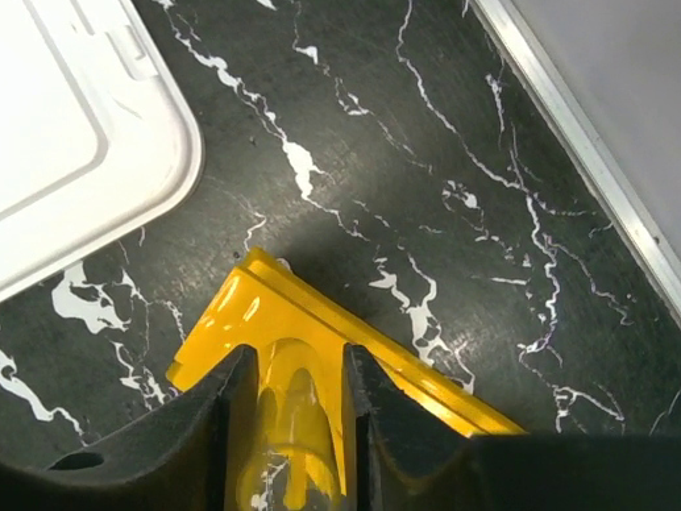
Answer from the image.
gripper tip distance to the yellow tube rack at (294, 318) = 0.05 m
